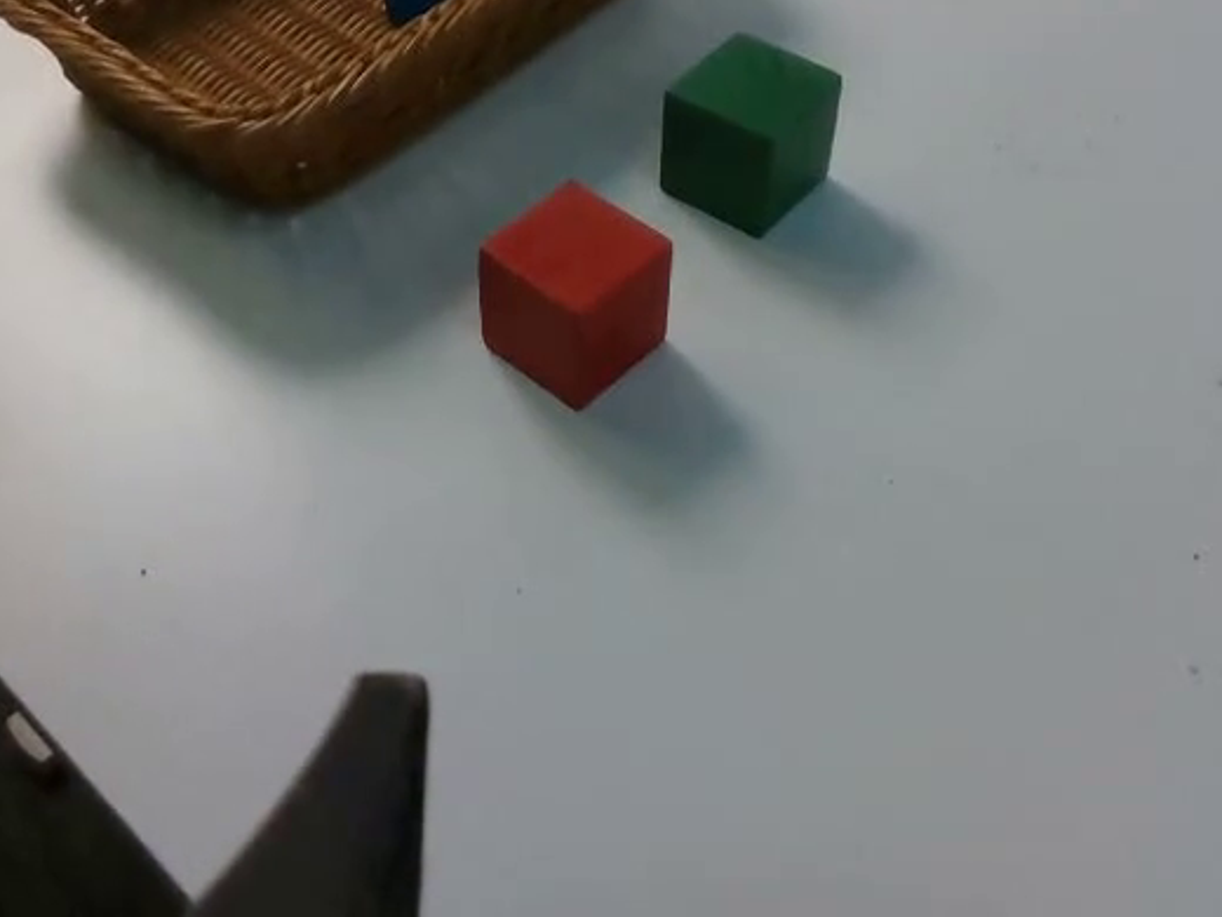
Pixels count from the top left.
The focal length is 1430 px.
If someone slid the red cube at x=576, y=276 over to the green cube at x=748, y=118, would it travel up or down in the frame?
up
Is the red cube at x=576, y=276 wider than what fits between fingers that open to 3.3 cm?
yep
